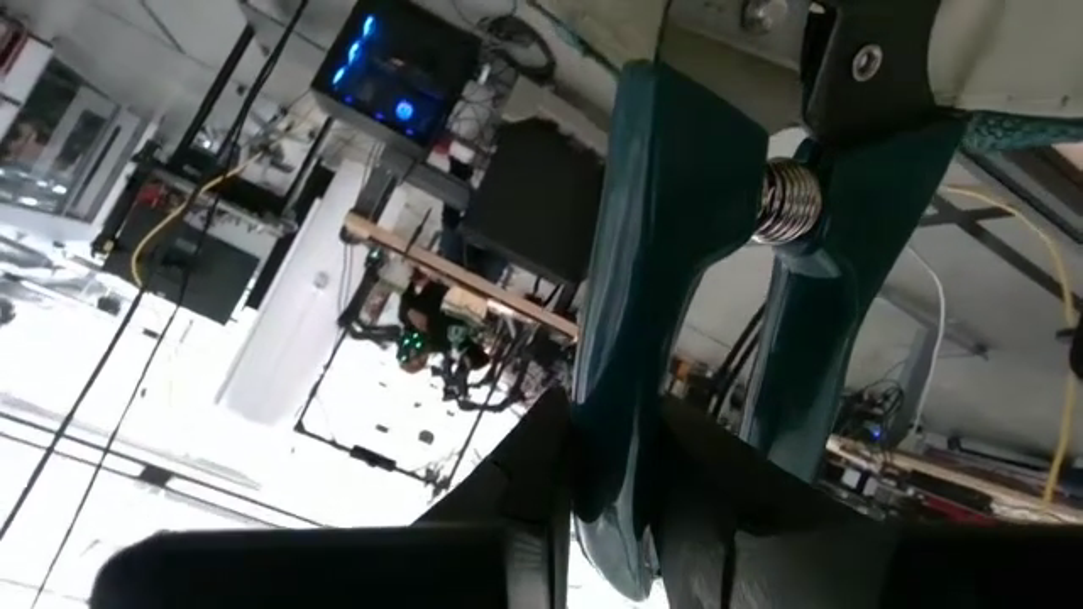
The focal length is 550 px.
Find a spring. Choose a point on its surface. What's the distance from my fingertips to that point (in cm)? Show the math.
Where the fingertips would meet: at (596, 405), depth ≈ 11.0 cm
Spring: at (791, 203), depth ≈ 8.3 cm
Ahead = object depth - fingertip depth = 8.3 - 11.0 = -2.7 cm
Right of the fingertips ≈ 2.7 cm
Down from the fingertips ≈ -3.5 cm
Total distance = sqrt(ahead^2 + right^2 + down^2) = sqrt((-2.7)^2 + 2.7^2 + (-3.5)^2) = 5.2 cm
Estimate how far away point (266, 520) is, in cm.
321.0
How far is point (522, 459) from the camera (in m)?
0.074
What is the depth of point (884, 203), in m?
0.089
